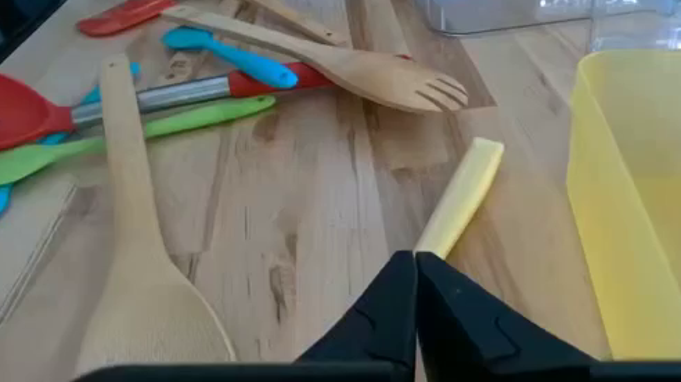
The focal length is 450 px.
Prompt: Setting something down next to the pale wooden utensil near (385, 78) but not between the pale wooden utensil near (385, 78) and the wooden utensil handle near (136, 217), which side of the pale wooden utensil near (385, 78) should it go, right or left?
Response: right

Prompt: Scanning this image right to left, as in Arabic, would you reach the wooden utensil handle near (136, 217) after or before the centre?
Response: after

